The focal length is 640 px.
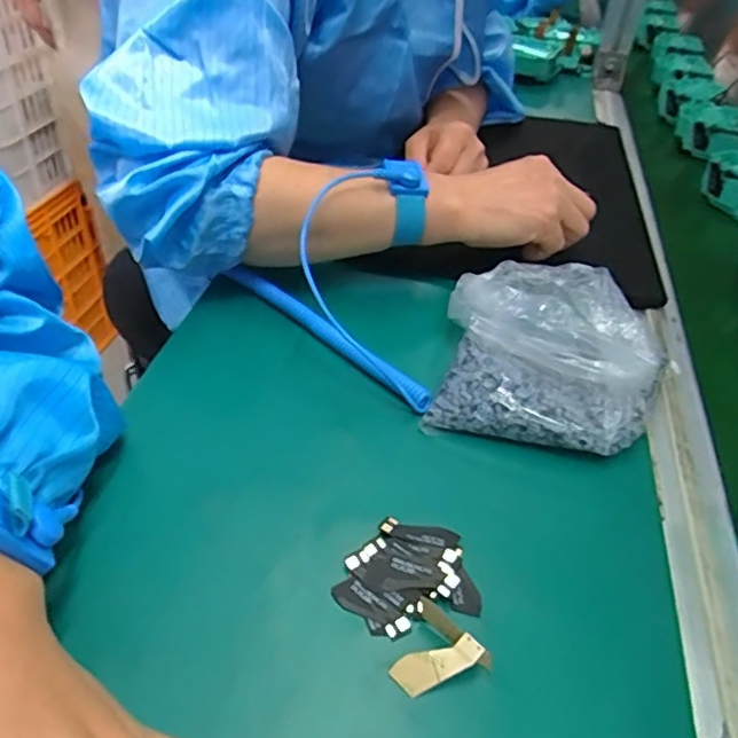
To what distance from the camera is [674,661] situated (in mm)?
279

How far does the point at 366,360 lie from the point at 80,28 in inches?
33.35

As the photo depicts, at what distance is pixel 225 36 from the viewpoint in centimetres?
37.9

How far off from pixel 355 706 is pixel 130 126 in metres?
0.321

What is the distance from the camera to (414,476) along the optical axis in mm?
344

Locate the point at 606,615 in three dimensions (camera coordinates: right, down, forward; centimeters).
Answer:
(11.0, 11.4, 29.6)

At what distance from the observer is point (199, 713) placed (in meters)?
0.248

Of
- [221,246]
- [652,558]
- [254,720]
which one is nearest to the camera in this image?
[254,720]

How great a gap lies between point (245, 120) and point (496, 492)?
261 millimetres

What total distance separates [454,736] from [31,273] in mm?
291

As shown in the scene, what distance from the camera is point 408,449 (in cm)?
35.9

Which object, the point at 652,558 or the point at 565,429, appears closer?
the point at 652,558

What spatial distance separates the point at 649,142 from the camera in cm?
87.1

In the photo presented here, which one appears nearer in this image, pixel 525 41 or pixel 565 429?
pixel 565 429

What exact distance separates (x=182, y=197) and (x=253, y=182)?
0.141 feet

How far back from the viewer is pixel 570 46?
924 mm

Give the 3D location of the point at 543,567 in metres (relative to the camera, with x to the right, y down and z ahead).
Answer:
(0.084, 0.096, 0.310)

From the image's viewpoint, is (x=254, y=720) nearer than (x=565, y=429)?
Yes

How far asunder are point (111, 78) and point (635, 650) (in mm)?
405

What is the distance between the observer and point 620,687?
272mm

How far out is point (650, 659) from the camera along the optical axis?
0.281m

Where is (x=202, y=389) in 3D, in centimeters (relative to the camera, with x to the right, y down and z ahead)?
(-10.1, 1.2, 38.7)

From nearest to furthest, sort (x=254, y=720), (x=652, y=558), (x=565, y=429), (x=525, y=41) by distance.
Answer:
(x=254, y=720) < (x=652, y=558) < (x=565, y=429) < (x=525, y=41)
